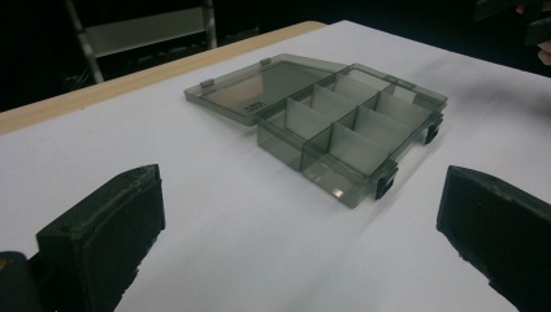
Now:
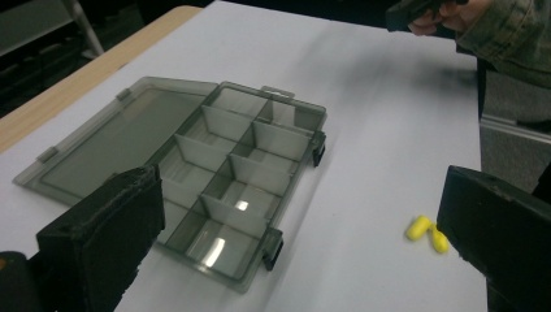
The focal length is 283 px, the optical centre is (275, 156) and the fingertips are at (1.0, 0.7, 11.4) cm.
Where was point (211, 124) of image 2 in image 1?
[339, 88]
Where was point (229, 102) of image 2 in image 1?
[354, 81]
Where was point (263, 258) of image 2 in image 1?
[378, 181]
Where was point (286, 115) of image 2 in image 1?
[405, 100]
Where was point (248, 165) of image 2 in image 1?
[373, 117]
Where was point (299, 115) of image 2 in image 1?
[418, 101]
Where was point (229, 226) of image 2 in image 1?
[343, 163]
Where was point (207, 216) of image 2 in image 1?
[326, 150]
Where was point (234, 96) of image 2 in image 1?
[361, 76]
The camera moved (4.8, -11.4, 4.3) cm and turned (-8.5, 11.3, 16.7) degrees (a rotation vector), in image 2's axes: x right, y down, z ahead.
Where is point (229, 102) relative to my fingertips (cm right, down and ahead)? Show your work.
Match in image 1: (354, 81)
Lens distortion: small
Without the rotation = (354, 81) rotated by (8.5, -11.3, -16.7) degrees = (268, 25)
Shift in y = 25 - 102 = -77 px
Pixels from centre = 25 - 156 = -131 px
Depth = (focal length · move down - pixels from centre · move ahead) / shift = (283 · (-11.4) - (-131) · 4.3) / (-77) = (-3226.2 - (-563.3)) / (-77) = -2662.9 / (-77) = 34.6 cm
Right of the camera = (x - centre x) · depth / focal length = (229 - 275) · 34.6 / 283 = -5.6 cm
Down from the camera = (y - centre y) · depth / focal length = (102 - 156) · 34.6 / 283 = -6.6 cm
From the fingertips = (right, down, depth) - fingertips = (-5.6, -6.6, 34.6) - (1.0, 0.7, 11.4) = (-6.6, -7.3, 23.2) cm
Between the fingers? no
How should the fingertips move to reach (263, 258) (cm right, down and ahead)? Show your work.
Match in image 1: (378, 181)
Lens distortion: small
Without the rotation = (378, 181) rotated by (8.5, -11.3, -16.7) degrees = (316, 118)
Shift in y = 118 - 258 = -140 px
Pixels from centre = 118 - 156 = -38 px
Depth = (focal length · move down - pixels from centre · move ahead) / shift = (283 · (-11.4) - (-38) · 4.3) / (-140) = (-3226.2 - (-163.4)) / (-140) = -3062.8 / (-140) = 21.9 cm
Right of the camera = (x - centre x) · depth / focal length = (263 - 275) · 21.9 / 283 = -0.9 cm
Down from the camera = (y - centre y) · depth / focal length = (258 - 156) · 21.9 / 283 = 7.9 cm
From the fingertips = (right, down, depth) - fingertips = (-0.9, 7.9, 21.9) - (1.0, 0.7, 11.4) = (-1.9, 7.2, 10.5) cm
Between the fingers? no
